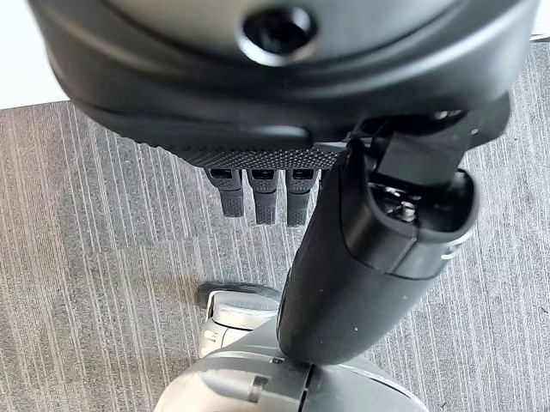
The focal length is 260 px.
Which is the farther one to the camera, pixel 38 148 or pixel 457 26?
pixel 38 148

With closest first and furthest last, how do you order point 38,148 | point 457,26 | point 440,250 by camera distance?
point 457,26 → point 440,250 → point 38,148

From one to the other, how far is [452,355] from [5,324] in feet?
3.582

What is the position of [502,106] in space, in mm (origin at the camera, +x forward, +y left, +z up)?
(62, -51, 26)

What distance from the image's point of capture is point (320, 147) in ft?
0.268

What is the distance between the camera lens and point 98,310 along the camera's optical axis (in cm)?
61.7

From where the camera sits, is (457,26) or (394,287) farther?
(394,287)

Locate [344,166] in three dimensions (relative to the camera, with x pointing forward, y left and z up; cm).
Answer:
(7.6, -1.6, 1.4)

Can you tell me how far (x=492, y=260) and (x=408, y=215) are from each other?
77.4 centimetres

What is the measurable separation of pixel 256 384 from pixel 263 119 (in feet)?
0.394

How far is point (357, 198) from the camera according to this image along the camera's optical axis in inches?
2.85

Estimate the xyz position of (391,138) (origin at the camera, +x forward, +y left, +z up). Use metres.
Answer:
(0.065, -0.026, 0.019)

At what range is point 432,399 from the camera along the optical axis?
656 millimetres

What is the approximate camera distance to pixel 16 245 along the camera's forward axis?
59.8 cm

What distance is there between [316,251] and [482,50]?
0.063 meters

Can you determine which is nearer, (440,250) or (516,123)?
(440,250)

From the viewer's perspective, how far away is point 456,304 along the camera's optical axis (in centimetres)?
65.4

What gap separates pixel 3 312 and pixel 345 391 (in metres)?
0.857

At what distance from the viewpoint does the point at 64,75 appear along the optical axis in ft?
0.172

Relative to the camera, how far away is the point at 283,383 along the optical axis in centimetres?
12.0

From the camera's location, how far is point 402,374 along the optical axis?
25.33 inches

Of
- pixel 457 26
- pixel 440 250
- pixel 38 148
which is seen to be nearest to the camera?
pixel 457 26

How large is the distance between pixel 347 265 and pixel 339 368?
0.286ft
